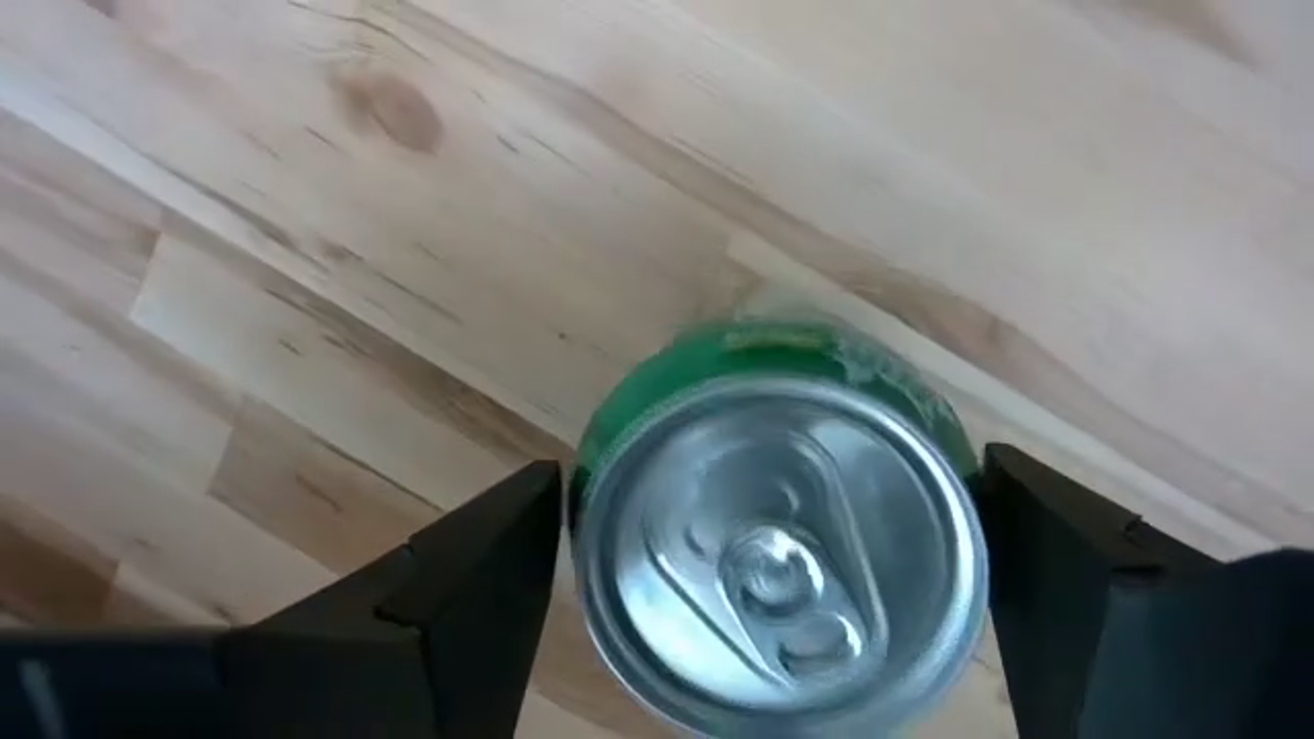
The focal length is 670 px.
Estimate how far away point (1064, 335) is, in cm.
19.7
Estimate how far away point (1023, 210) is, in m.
0.192
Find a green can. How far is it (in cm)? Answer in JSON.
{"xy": [777, 522], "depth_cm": 8.7}
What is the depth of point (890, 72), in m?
0.189
